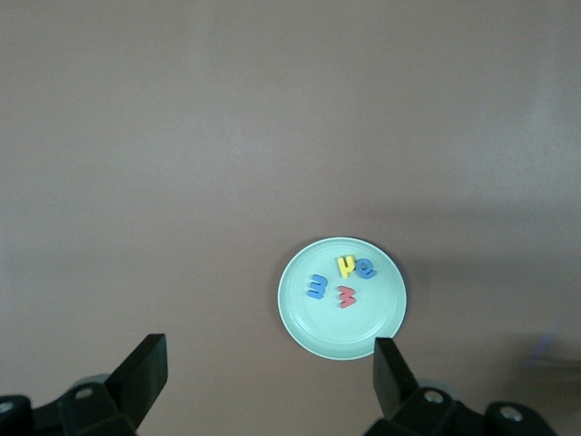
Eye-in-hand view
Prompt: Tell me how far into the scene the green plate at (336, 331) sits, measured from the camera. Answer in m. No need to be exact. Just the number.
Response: 0.57

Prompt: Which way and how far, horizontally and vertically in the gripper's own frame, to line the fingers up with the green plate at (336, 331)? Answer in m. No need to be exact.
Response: 0.08 right, 0.15 down

